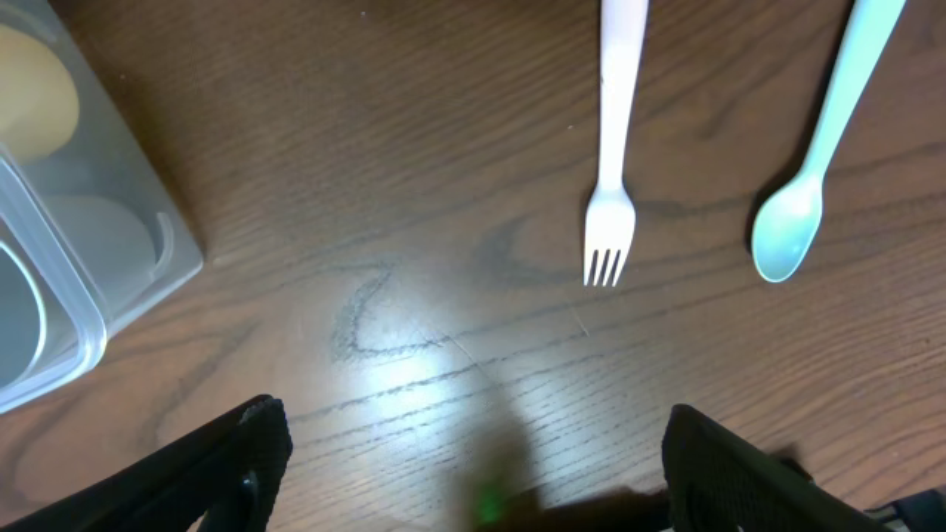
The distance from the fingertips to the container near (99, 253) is 6.9 inches.
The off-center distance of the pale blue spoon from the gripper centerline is 6.5 inches to the right.
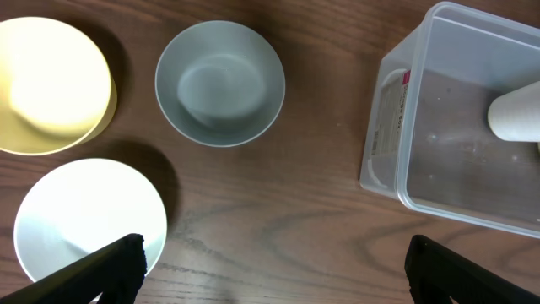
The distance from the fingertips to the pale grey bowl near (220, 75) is 9.5 inches.
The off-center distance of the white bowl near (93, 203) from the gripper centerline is 7.0 inches to the left.
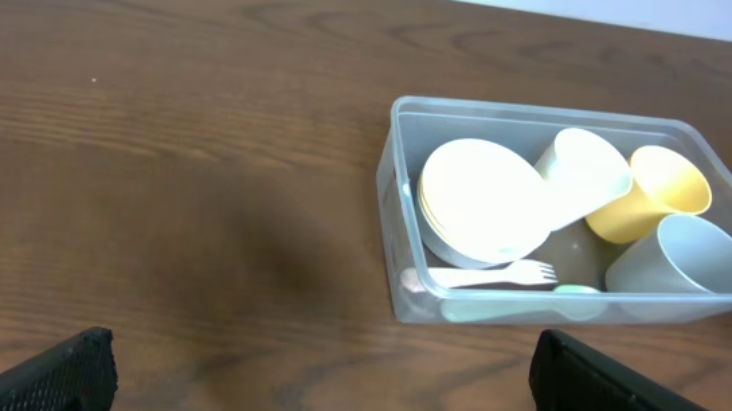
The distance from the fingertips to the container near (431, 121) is 13.2 inches.
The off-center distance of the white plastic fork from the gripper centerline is 7.9 inches to the right.
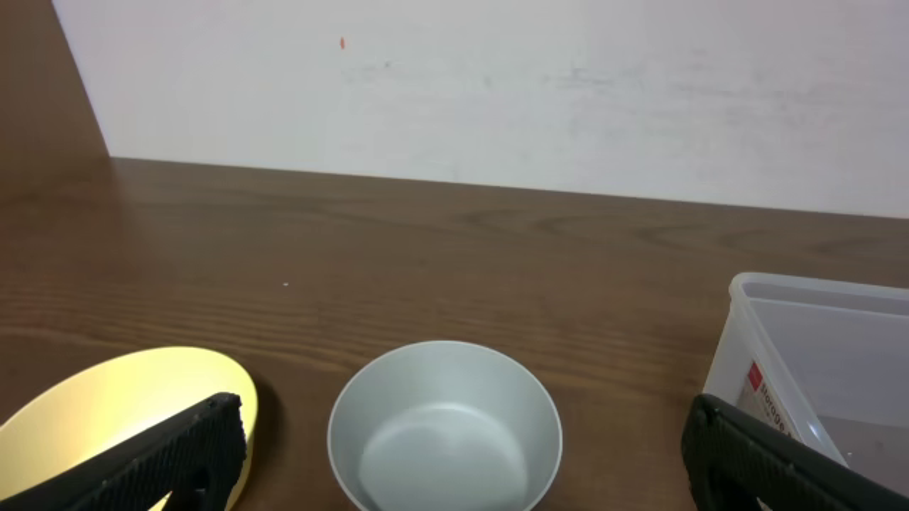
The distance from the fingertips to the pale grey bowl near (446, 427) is 8.1 inches.
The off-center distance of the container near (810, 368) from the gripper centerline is 9.0 inches to the right.
